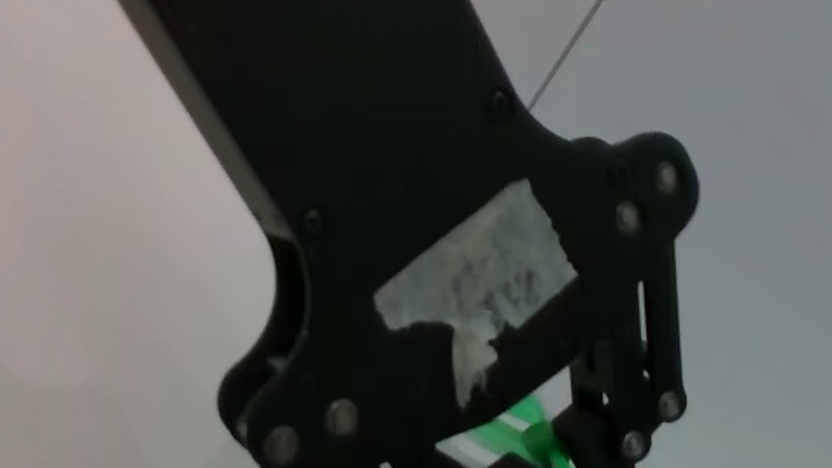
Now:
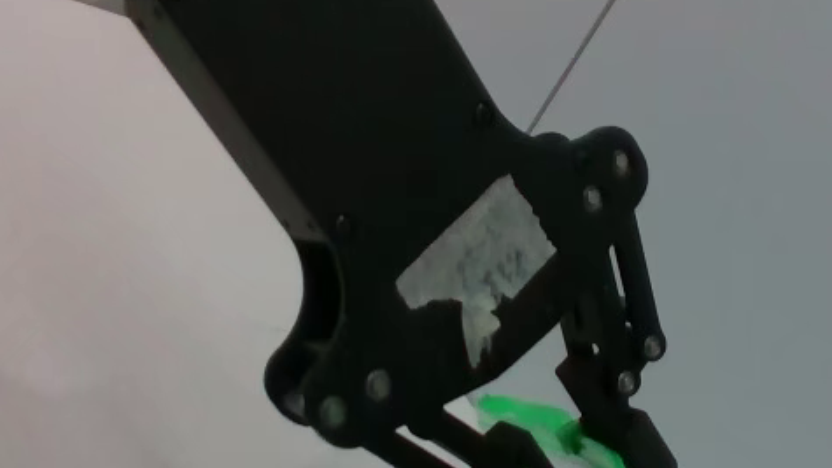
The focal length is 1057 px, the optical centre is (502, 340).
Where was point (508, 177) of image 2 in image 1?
moved
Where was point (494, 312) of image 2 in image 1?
moved
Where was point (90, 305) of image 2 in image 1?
[108, 217]
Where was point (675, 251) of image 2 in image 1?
[706, 175]
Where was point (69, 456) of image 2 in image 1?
[90, 364]
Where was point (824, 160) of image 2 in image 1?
out of view
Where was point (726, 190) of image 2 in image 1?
[761, 111]
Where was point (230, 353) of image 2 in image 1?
[250, 271]
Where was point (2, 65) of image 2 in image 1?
out of view
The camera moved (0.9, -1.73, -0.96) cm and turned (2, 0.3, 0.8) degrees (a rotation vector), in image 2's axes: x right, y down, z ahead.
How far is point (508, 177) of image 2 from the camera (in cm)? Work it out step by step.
Same point in image 1: it moved, so can't triangulate
Depth by eye ≈ 18.1 cm
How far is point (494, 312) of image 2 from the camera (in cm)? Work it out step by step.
Same point in image 1: it moved, so can't triangulate
Depth by eye ≈ 18.5 cm
